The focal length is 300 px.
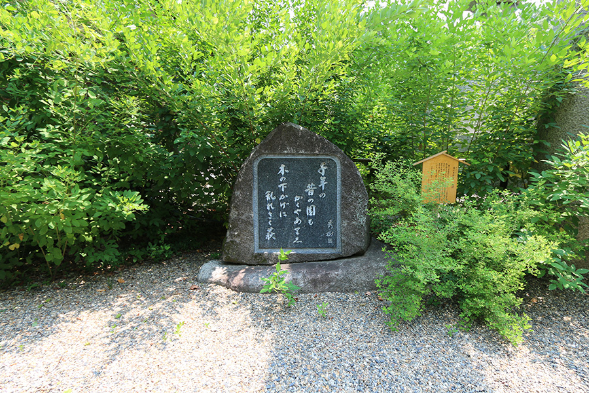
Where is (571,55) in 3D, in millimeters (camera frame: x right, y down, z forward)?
(2420, -1231, 2639)

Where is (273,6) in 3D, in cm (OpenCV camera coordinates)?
(-25, -223, 354)

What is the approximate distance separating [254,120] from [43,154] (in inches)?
71.7

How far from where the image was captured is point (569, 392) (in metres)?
1.77

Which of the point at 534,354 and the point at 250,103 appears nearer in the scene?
the point at 534,354

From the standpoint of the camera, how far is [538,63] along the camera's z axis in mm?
2736

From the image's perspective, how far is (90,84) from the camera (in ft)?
10.1

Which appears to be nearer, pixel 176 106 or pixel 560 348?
pixel 560 348

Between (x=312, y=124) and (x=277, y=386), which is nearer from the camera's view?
(x=277, y=386)

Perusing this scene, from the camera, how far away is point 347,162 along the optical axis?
3.08 m

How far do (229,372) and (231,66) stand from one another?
2.37 meters

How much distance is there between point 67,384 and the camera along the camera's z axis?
179 centimetres

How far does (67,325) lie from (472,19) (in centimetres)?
449

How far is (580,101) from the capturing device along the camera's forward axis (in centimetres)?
300

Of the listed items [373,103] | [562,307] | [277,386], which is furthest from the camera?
[373,103]

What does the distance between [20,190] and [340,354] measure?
2538 millimetres

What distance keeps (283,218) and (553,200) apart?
243 cm

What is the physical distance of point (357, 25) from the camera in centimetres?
261

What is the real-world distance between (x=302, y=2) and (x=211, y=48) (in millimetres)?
1354

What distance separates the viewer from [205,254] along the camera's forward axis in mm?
3740

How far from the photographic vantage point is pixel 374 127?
3.78 metres

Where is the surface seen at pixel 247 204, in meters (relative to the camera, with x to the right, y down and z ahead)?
(-0.48, 0.08, 3.10)

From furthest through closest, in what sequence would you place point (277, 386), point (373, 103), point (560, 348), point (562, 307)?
point (373, 103) → point (562, 307) → point (560, 348) → point (277, 386)
